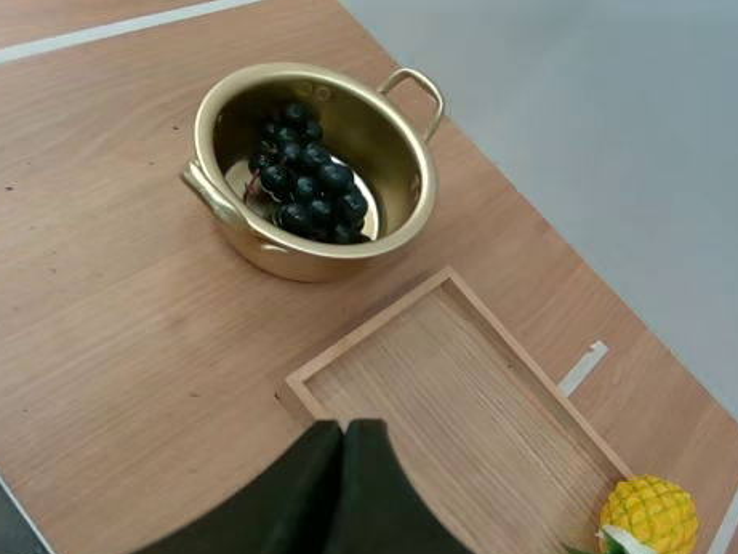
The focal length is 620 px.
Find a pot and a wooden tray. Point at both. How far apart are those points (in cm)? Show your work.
Pot: at (271, 247), depth ≈ 37.8 cm
Wooden tray: at (455, 421), depth ≈ 42.2 cm
Offset in the image plane ≈ 16.4 cm
Depth offset = 42.2 - 37.8 = 4.4 cm
Distance = sqrt(offset in the image plane^2 + depth offset^2) = sqrt(16.4^2 + 4.4^2) = 17.0 cm
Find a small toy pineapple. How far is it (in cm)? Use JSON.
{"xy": [631, 541], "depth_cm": 36.6}
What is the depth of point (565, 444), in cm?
44.7
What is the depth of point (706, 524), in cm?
47.0
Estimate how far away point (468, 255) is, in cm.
51.6
